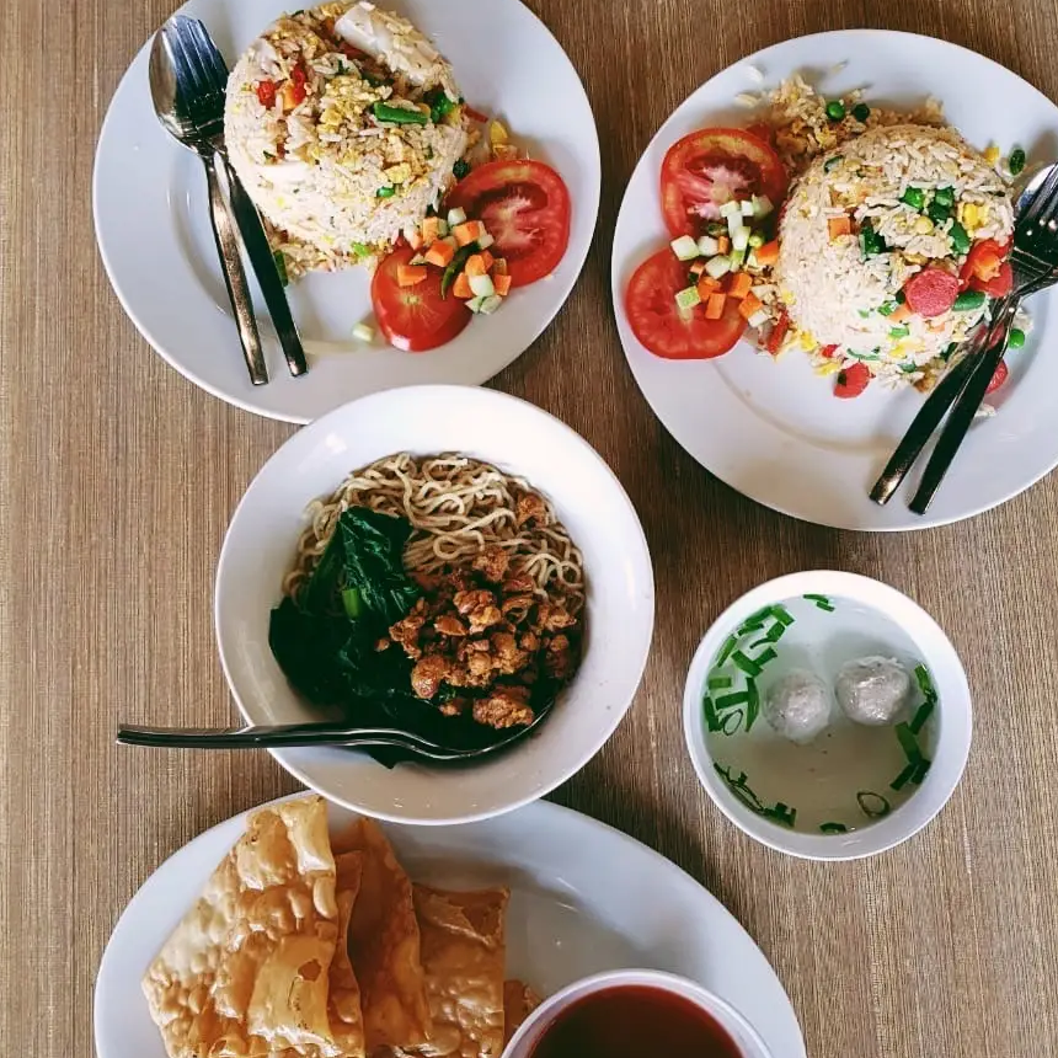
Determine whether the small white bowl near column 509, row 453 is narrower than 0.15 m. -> no
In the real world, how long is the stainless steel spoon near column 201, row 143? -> About 0.188 m, I think.
